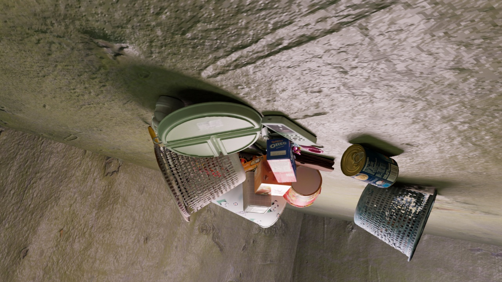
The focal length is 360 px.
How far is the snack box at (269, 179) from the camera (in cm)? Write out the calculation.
Opposite edges: (254, 183), (291, 183)
Real size ≈ 11.5 cm
Size in the image = 291 − 254 = 37 px
Depth = focal length × real size ÷ size in the image = 360 × 11.5 ÷ 37 = 111.9 cm
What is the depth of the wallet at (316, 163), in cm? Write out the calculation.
Opposite edges: (294, 156), (334, 163)
Real size ≈ 11.8 cm
Size in the image = √((334 − 294)² + (163 − 156)²) = 41 px
Depth = focal length × real size ÷ size in the image = 360 × 11.8 ÷ 41 = 103.6 cm
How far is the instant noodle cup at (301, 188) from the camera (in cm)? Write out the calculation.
Opposite edges: (314, 168), (295, 206)
Real size ≈ 13.7 cm
Size in the image = √((314 − 295)² + (206 − 168)²) = 42 px
Depth = focal length × real size ÷ size in the image = 360 × 13.7 ÷ 42 = 117.4 cm
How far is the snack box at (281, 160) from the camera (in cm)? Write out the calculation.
Opposite edges: (278, 138), (283, 182)
Real size ≈ 11.7 cm
Size in the image = √((283 − 278)² + (182 − 138)²) = 44 px
Depth = focal length × real size ÷ size in the image = 360 × 11.7 ÷ 44 = 95.7 cm
